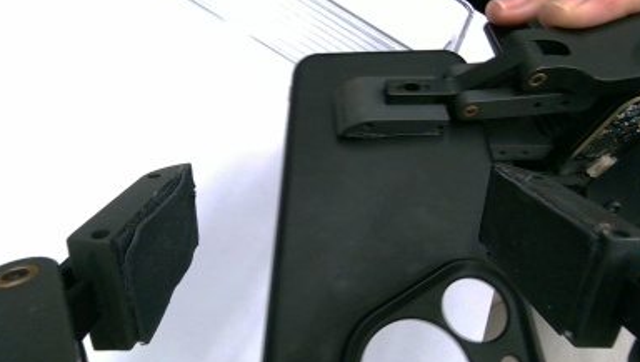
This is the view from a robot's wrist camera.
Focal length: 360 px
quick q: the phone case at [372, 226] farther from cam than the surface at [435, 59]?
no

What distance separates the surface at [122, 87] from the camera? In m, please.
It's about 0.258 meters away.

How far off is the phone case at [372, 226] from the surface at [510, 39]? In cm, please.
Roughly 7.7 centimeters in a straight line.

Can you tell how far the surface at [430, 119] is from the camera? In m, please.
I'd say 0.129 meters.

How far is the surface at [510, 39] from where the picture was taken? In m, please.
It's roughly 0.120 meters from the lens.

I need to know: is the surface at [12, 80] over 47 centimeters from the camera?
no

